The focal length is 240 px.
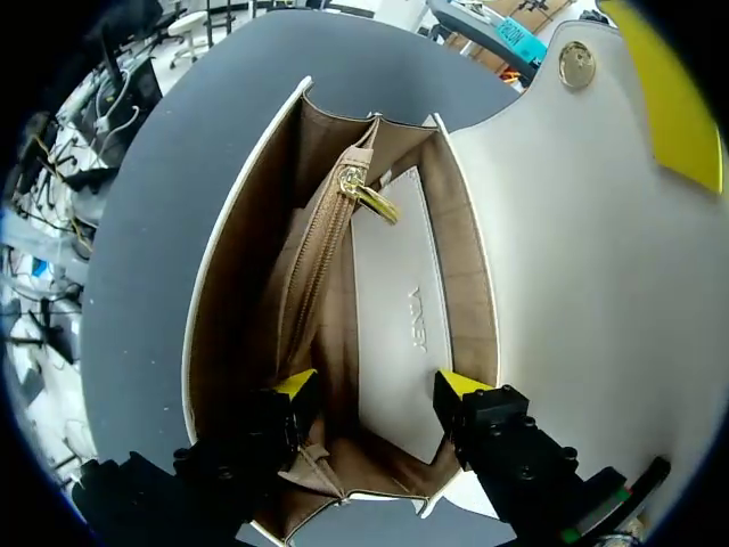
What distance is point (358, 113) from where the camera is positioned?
218mm

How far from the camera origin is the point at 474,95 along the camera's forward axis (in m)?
0.309

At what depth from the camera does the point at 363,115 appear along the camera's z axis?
220mm

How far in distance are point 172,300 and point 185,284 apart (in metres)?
0.018

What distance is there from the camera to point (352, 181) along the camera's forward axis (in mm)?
81

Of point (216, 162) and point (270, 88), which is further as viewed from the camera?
point (270, 88)

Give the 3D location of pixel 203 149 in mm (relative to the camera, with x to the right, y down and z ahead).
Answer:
(-167, -127, 159)

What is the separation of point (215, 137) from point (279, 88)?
98mm

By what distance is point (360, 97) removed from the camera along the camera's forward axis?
22.4 cm

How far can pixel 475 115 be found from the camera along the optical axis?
29.1cm

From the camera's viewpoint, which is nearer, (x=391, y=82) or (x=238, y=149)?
(x=238, y=149)

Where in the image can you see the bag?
(547, 228)

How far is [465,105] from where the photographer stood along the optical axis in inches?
11.36

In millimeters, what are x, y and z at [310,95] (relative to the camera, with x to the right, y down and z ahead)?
(-76, -212, 203)

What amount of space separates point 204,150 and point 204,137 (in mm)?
20

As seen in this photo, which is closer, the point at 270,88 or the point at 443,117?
the point at 270,88

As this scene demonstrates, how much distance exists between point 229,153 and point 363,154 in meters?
0.173

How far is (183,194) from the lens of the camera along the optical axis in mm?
150
